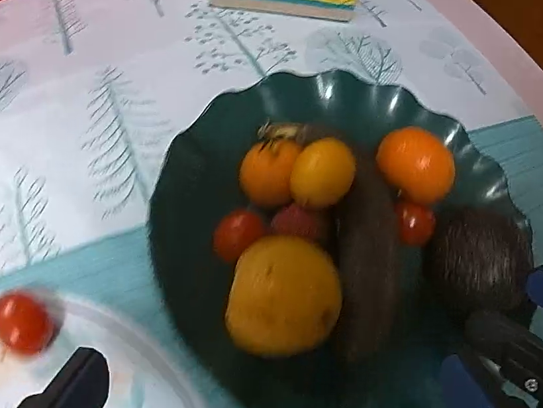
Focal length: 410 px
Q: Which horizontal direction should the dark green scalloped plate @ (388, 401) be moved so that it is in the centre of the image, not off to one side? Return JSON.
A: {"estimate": "left"}
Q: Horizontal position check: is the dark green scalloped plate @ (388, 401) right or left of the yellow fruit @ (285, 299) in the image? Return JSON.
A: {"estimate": "right"}
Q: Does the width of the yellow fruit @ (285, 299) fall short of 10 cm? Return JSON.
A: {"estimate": true}
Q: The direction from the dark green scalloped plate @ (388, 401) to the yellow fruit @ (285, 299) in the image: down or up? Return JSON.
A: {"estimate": "up"}
